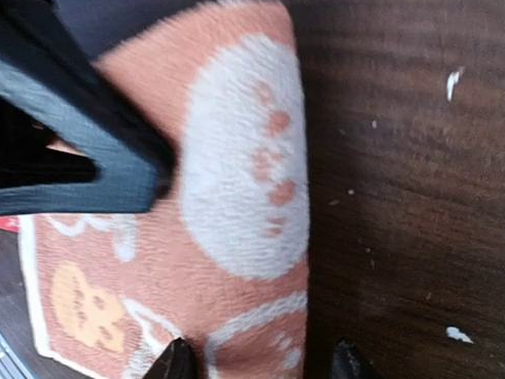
To line the hand up with the orange towel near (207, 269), how far left or right, and how far up or down? Use inches. No need to be exact.
1 to the left, 1 up

I want to know how far the orange towel is from the camera. Use inches. No need to be exact.
3

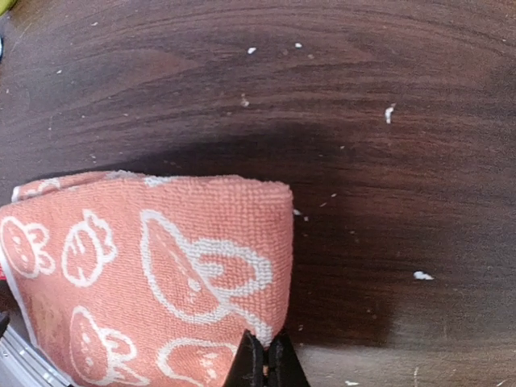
To line the hand up with the orange towel near (140, 274), how far left or right, and how far up or down? Use inches. No need to be exact.
2 to the left, 0 up

I want to know how far the orange towel near (140, 274) is from the camera. Use inches. No need to be exact.
4

